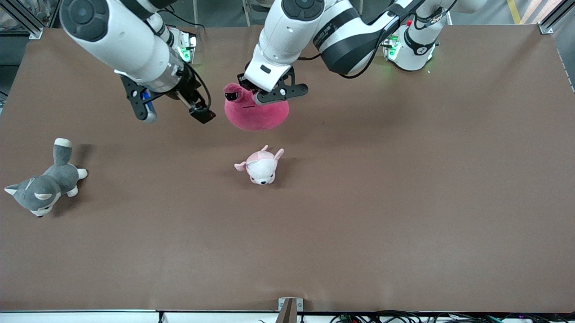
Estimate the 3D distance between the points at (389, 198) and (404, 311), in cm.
37.0
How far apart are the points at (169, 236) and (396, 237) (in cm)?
80.0
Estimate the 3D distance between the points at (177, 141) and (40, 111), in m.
0.61
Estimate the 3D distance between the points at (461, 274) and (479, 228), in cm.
18.0
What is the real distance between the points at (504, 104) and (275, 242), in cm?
108.2
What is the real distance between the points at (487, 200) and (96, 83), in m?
1.64
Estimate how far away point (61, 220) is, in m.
1.07
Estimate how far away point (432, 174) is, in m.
1.11
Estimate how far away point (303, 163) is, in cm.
113.7
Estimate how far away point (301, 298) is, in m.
0.96
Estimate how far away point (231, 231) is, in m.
1.05
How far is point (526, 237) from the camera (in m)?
1.02
